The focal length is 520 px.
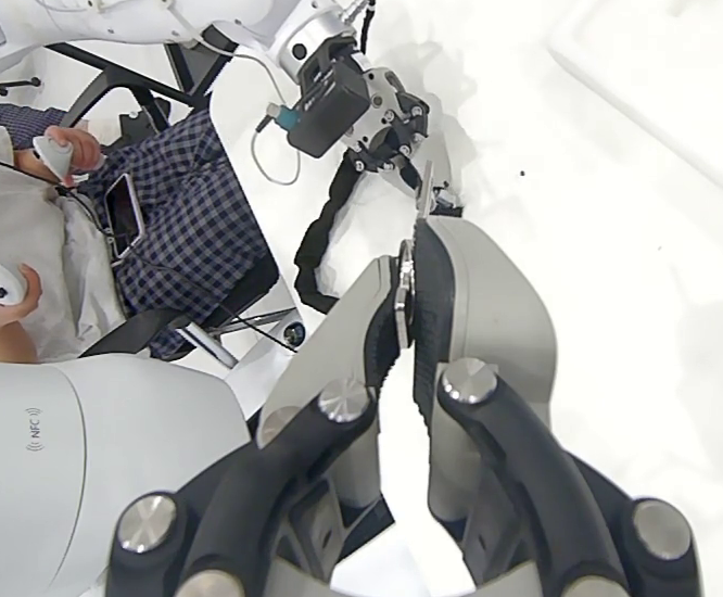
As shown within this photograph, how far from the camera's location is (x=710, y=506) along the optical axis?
0.333 m

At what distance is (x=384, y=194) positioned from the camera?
54.4 centimetres

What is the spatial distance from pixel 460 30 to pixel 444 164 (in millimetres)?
142

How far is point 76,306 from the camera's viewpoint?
926mm

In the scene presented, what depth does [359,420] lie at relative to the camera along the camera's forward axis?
8.3 centimetres

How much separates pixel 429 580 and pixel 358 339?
17.70 inches

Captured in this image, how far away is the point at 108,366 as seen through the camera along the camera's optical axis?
54.4 centimetres

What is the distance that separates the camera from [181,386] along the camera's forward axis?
0.584m

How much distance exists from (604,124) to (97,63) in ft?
3.384

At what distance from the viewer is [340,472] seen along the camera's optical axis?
0.272ft

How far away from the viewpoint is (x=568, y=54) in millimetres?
379

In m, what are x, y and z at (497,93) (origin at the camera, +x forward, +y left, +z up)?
(0.464, -0.123, 0.192)

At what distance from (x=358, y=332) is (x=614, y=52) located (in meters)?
0.371

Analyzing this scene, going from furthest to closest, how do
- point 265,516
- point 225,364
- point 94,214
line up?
point 225,364 > point 94,214 > point 265,516

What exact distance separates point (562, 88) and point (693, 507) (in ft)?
1.130

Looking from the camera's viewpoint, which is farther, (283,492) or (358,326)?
(358,326)

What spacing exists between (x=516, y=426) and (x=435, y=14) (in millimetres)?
545

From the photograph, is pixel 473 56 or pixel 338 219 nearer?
pixel 473 56

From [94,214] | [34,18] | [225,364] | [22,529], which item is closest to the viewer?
[22,529]

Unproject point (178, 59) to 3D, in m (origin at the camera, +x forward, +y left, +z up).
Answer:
(1.293, 0.466, 0.596)

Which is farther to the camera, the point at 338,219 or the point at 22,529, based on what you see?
the point at 338,219

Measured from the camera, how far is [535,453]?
0.076 metres

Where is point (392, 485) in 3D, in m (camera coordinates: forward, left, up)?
(0.511, -0.026, -0.180)
